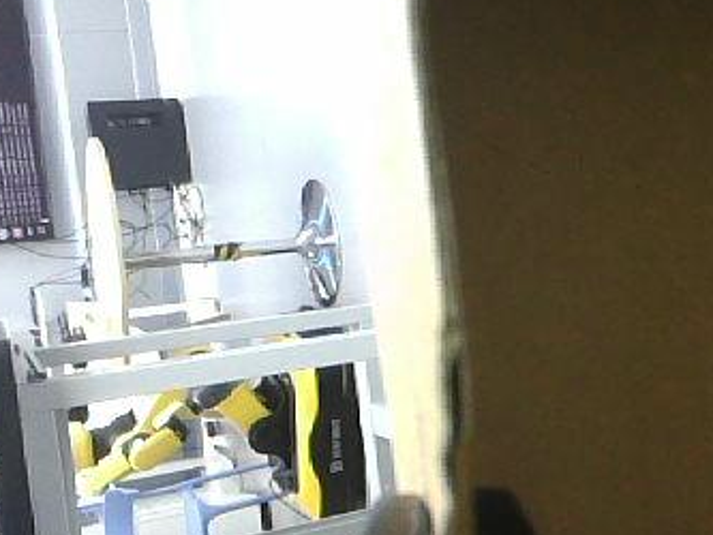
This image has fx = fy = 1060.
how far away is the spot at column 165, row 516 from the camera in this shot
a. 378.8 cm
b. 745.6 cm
a
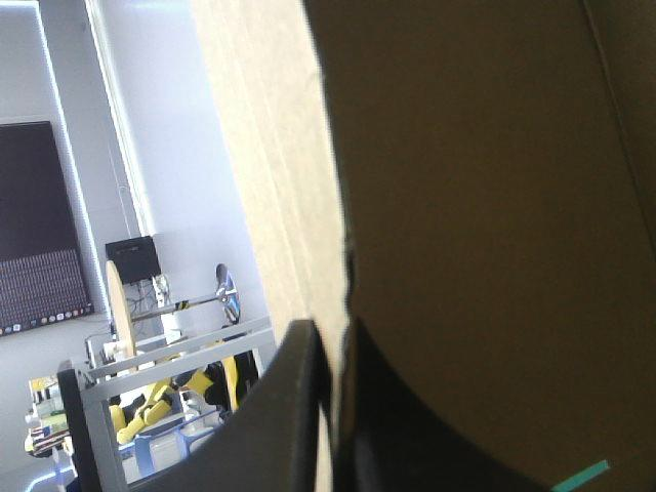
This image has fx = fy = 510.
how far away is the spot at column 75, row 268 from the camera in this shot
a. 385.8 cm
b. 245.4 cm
a
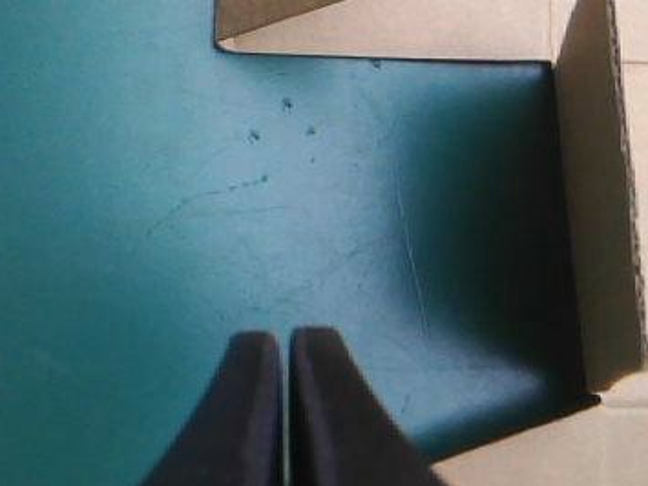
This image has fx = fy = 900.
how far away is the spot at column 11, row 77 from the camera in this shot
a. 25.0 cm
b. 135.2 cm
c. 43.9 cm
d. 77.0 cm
a
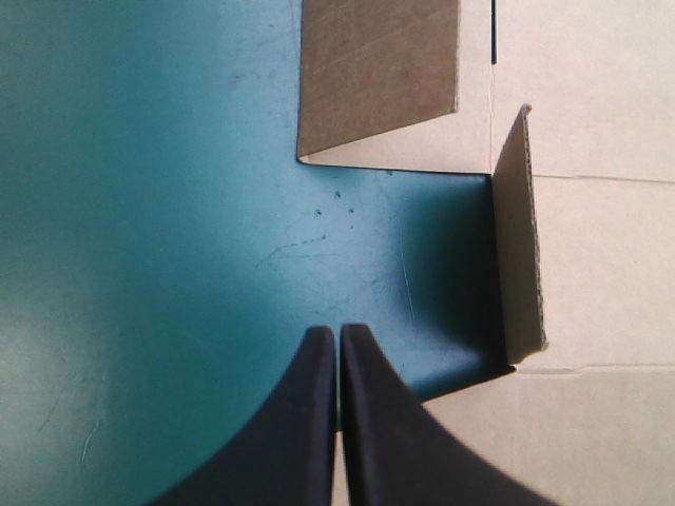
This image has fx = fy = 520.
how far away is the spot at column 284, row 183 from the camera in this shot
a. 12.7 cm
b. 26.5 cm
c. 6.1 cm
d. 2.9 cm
b
